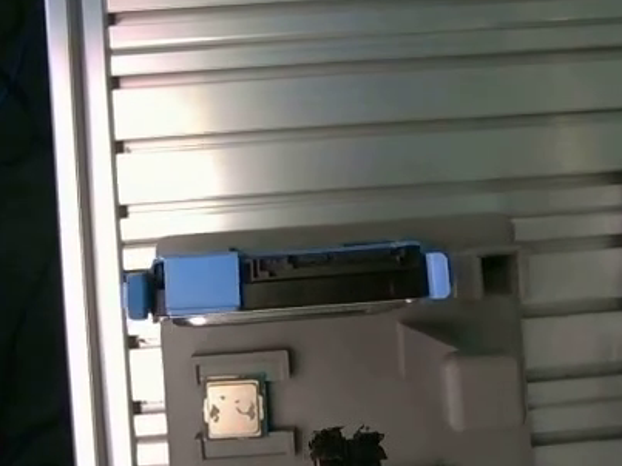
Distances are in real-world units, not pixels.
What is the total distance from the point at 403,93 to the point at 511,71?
69 mm

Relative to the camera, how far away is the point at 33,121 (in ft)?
3.816

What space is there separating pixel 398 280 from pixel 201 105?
0.206 metres

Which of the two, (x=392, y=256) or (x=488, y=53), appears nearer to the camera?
(x=392, y=256)

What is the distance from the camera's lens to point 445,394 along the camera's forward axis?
23.6cm

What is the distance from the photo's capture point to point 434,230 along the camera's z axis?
37.4 centimetres

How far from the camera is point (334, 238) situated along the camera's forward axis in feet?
1.215

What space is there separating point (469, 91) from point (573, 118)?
68mm

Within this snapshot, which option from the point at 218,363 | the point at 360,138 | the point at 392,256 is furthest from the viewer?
the point at 360,138

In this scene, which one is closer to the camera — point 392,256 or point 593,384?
point 392,256

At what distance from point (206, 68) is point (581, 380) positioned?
0.985ft

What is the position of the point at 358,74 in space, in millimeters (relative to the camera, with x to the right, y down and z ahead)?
(29, -97, 378)

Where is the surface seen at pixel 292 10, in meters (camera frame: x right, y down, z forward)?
(-0.012, -0.138, 0.378)

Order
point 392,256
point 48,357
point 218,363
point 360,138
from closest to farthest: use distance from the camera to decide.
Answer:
1. point 392,256
2. point 218,363
3. point 360,138
4. point 48,357

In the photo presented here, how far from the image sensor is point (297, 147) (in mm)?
374

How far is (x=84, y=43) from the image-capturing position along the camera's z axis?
14.87 inches

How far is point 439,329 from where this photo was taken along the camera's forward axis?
0.369m

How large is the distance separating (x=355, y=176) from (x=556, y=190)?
0.126 metres

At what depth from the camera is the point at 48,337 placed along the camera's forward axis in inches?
45.28

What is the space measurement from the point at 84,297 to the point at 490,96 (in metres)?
0.277

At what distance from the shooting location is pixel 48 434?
3.763 feet

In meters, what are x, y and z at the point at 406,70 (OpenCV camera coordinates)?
(0.059, -0.101, 0.380)

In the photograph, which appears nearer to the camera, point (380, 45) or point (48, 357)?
point (380, 45)
